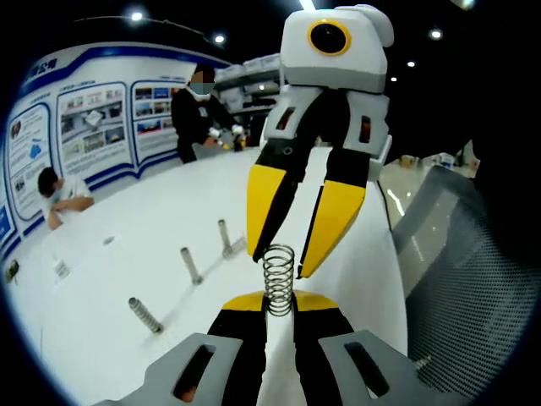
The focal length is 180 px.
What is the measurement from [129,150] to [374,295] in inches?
94.57

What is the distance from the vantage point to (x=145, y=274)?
0.736ft

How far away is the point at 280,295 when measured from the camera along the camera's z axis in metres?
0.098

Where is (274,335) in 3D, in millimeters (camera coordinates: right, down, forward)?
(0, 133, 153)

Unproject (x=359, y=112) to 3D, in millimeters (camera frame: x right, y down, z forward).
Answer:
(55, -61, 94)

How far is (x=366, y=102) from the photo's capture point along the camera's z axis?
9.5 cm

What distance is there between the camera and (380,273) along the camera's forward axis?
8.31 inches

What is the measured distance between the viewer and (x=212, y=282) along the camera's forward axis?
224mm

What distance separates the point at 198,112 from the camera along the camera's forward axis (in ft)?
4.111

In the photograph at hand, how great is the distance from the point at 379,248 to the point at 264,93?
4229 millimetres

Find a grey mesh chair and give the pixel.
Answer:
(456,280)

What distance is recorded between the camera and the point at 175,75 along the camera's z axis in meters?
1.770

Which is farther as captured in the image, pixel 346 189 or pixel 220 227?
pixel 220 227

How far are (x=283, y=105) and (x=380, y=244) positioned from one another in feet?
0.896

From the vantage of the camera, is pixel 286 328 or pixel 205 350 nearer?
pixel 205 350

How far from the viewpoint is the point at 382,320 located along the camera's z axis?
146 millimetres

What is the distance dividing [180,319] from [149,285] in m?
0.090
